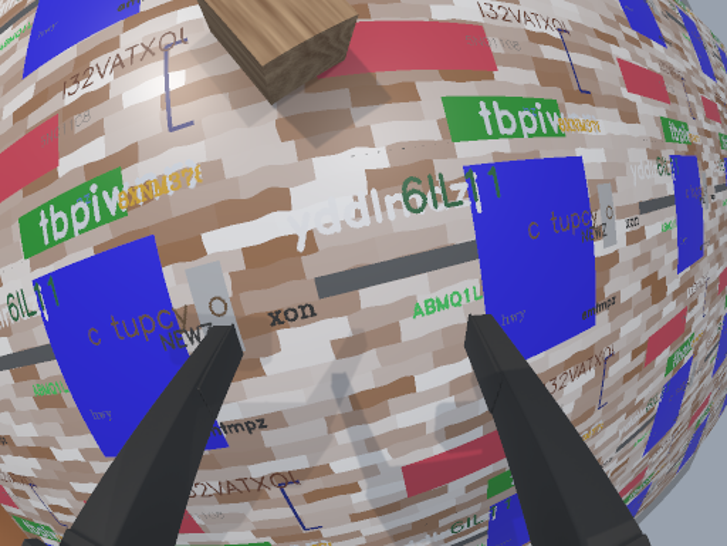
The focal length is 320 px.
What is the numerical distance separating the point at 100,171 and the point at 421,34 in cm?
22.3

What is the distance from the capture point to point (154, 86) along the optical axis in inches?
5.55

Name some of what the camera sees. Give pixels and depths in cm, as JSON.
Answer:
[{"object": "block", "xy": [281, 39], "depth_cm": 11.1}]

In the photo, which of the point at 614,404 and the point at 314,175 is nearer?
the point at 314,175

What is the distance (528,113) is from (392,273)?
0.508 ft

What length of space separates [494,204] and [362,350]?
0.126 metres

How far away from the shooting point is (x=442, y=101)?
0.176 metres

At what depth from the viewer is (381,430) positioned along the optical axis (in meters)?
0.199

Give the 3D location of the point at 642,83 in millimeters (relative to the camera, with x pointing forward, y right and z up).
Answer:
(212, 313, 213)

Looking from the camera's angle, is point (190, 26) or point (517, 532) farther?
point (517, 532)

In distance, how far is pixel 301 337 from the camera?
180 mm

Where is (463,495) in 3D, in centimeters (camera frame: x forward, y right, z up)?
(22.7, 9.0, -19.9)

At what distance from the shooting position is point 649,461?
1.070 feet

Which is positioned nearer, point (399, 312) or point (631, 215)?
point (399, 312)

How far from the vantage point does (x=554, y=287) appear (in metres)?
0.211

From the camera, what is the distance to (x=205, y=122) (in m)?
0.152

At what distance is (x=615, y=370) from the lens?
0.246 meters
